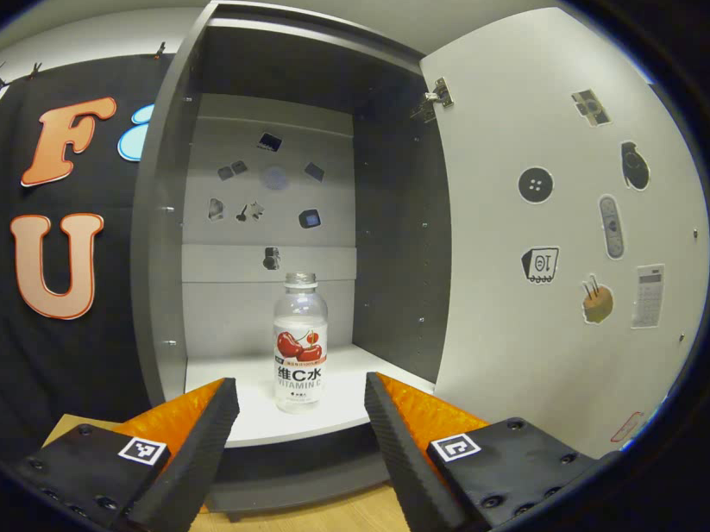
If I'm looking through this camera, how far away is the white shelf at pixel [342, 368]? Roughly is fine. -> ~0.46 metres.
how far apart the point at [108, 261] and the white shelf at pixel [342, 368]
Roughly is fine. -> ~0.60 metres.
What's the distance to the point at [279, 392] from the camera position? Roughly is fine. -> ~0.30 metres.
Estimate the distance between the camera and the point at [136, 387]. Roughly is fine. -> ~0.49 metres.
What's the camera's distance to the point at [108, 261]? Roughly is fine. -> ~0.46 metres.
